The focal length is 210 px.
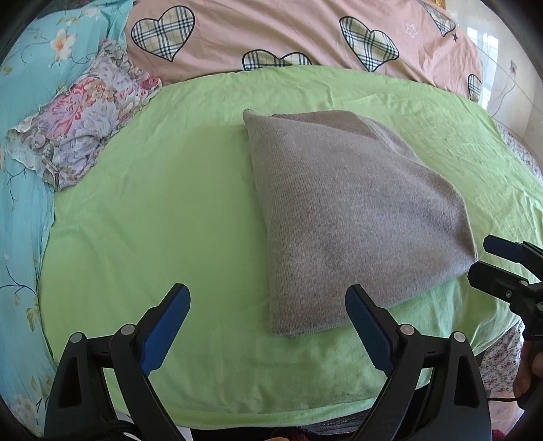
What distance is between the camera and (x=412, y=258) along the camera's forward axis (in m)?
0.148

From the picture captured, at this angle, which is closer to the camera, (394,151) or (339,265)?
(339,265)

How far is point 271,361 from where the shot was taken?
0.454 ft

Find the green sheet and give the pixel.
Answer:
(169, 221)

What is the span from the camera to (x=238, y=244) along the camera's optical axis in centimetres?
20.0

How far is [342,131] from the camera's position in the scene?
0.227 metres

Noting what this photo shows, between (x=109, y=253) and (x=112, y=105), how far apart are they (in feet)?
1.408

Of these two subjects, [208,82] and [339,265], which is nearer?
[339,265]

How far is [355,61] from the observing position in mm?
437

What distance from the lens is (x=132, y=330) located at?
0.066m

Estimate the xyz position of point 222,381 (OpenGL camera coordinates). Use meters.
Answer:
(-0.036, -0.124, -0.132)

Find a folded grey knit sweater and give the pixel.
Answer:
(356, 217)

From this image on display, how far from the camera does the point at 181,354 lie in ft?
0.467

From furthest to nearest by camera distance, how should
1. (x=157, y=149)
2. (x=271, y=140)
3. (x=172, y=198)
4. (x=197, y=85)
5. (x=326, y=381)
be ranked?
(x=197, y=85)
(x=157, y=149)
(x=172, y=198)
(x=271, y=140)
(x=326, y=381)

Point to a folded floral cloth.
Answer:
(81, 118)

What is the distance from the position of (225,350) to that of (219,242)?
0.339ft

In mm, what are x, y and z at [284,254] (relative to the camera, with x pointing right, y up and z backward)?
(12, -19, -150)

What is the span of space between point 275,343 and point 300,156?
162mm

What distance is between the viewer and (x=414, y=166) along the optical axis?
0.628 ft

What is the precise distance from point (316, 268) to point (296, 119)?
9.68 inches
